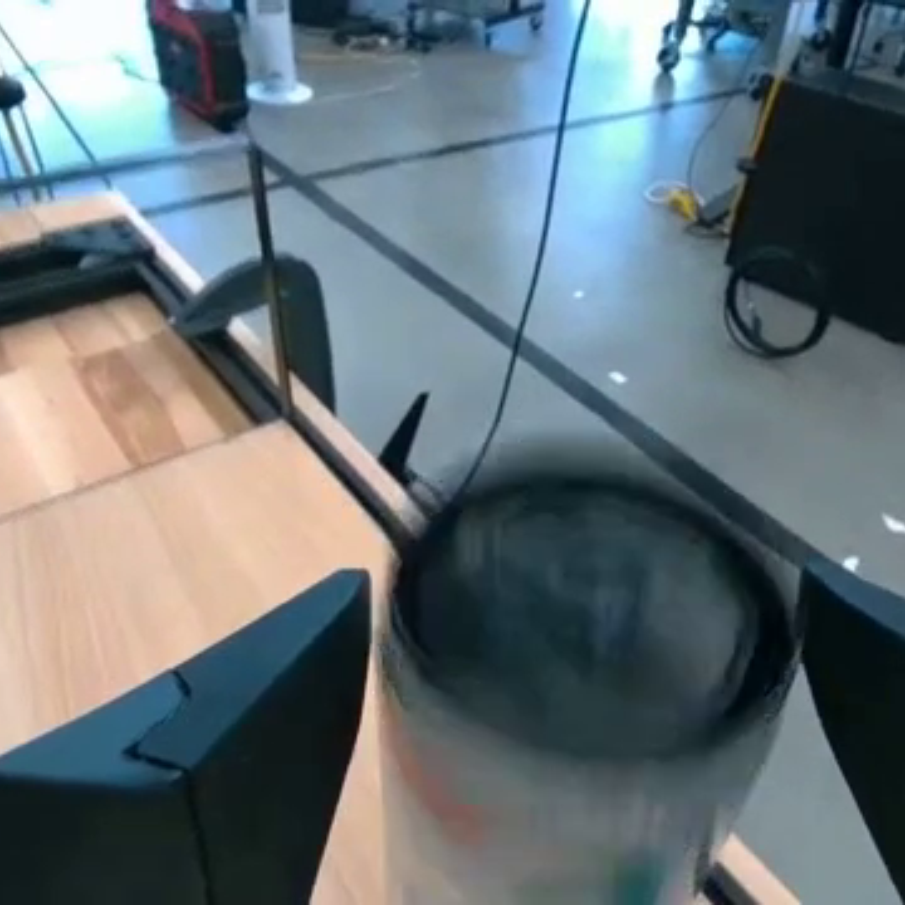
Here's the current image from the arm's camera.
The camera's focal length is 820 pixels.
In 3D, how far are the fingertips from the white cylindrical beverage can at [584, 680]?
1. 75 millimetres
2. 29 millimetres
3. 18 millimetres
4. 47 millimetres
3.
